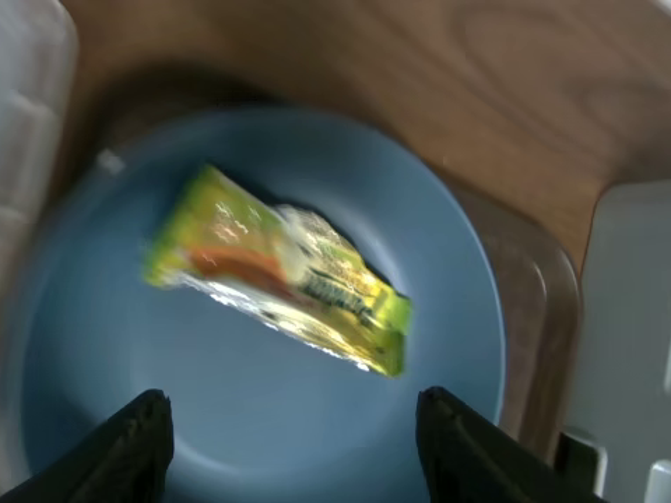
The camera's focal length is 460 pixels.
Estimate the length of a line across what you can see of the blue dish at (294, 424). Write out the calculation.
True size ≈ 21.4 cm
Edge pixels: (9, 305), (498, 305)
Apparent size = 498 - 9 = 489 px
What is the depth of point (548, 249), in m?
0.284
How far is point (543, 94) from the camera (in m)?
0.295
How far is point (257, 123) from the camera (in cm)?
18.0
